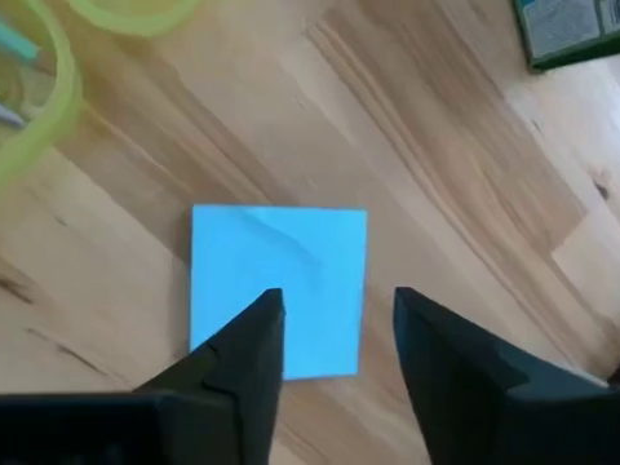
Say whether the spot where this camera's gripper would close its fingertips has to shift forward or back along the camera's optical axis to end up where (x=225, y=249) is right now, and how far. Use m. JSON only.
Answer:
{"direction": "forward", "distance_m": 0.070}

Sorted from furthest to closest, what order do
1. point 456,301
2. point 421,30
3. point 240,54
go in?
point 456,301, point 421,30, point 240,54

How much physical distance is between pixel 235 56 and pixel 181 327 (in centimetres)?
11.6

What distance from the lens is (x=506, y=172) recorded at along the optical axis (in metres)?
0.22

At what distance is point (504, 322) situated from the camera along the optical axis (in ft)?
0.75

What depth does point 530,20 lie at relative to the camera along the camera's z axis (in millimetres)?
198

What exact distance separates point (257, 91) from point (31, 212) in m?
0.10

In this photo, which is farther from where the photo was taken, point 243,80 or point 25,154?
point 243,80

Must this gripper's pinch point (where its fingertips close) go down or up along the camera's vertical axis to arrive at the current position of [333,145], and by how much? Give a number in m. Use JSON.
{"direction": "up", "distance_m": 0.058}

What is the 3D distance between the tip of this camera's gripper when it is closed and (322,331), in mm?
89

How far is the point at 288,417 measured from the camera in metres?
0.20

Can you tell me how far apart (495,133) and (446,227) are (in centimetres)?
5.3

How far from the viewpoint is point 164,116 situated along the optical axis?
168mm

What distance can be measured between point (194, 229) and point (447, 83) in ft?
0.44

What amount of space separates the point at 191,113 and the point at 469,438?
0.15 m

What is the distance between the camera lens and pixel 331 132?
0.617ft

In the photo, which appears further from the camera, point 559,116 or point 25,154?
point 559,116

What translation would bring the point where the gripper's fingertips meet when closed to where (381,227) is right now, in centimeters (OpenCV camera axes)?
(2.6, -2.1, 9.2)

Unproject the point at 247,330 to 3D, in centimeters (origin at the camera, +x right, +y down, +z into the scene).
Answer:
(-1.2, 1.8, 7.9)

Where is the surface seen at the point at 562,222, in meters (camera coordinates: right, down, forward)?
(0.137, -0.005, 0.230)

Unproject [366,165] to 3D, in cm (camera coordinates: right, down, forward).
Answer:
(2.6, -3.0, 19.5)

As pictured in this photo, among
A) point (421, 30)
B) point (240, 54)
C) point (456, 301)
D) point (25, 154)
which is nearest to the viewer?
point (25, 154)

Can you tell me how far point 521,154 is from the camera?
0.715ft

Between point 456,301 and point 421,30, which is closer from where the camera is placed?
point 421,30

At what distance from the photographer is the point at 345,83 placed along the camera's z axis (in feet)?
0.61

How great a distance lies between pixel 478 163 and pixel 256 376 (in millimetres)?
180

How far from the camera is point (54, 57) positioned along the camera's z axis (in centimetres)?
15.3
